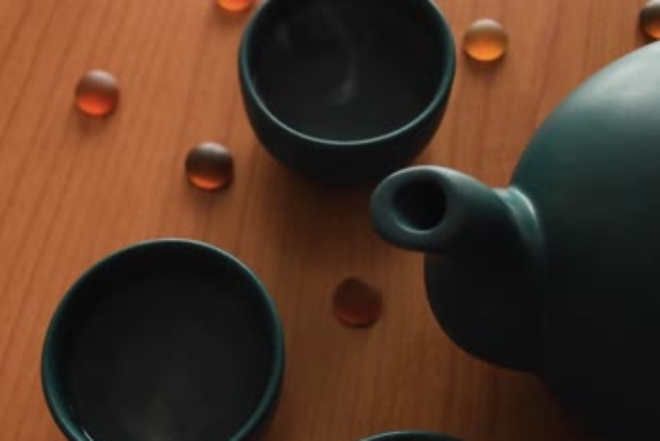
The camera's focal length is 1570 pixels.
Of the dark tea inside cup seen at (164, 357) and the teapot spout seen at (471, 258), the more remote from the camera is the dark tea inside cup.
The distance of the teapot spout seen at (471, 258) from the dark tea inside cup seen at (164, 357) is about 0.10 metres.
